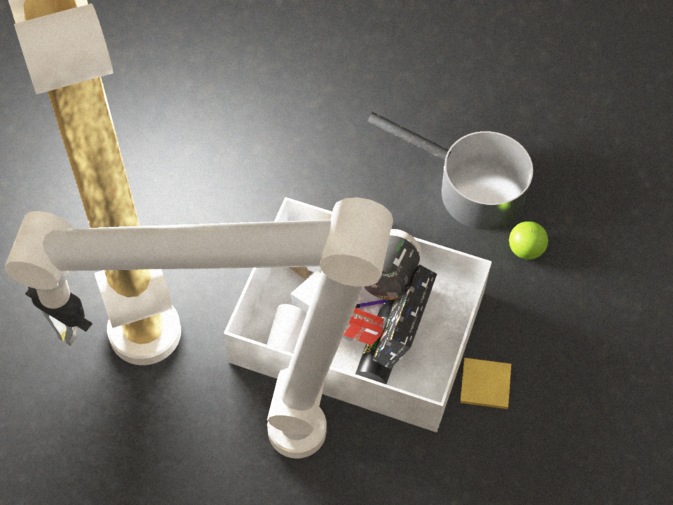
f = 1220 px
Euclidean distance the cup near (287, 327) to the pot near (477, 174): 0.53 metres
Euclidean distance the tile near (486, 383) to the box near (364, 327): 0.25 metres
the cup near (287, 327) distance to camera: 2.20 metres
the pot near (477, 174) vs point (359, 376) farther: The pot near (477, 174)
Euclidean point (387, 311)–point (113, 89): 0.78 metres
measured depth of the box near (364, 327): 2.15 metres
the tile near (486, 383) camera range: 2.21 metres
